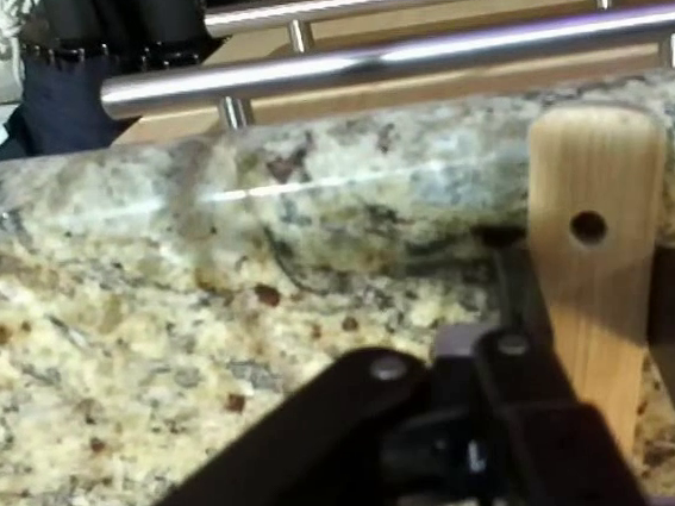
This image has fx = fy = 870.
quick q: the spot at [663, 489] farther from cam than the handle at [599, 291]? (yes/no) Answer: Yes
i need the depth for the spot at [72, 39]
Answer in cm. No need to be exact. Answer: 50
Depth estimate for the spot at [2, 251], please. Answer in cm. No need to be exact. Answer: 17
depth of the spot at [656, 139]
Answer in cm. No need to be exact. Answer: 14
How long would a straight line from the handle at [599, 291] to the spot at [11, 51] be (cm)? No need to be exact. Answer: 45
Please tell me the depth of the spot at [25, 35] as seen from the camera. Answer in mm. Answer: 515
